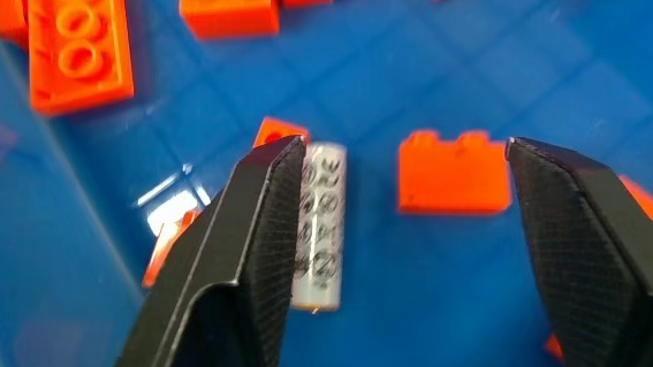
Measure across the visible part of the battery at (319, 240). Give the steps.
True size ≈ 4.6 cm
Edge pixels: (315, 312), (325, 143)
Size in the image = √((325 − 315)² + (312 − 143)²) = 169 px
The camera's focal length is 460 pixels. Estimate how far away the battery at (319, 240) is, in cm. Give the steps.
Distance from the camera = focal length × true size ÷ size in the image = 460 × 4.6 ÷ 169 = 12.5 cm
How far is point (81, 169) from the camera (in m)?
0.140
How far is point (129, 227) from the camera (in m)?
0.134
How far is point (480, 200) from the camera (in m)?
0.128
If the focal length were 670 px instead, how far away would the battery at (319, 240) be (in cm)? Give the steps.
Distance from the camera = focal length × true size ÷ size in the image = 670 × 4.6 ÷ 169 = 18.2 cm
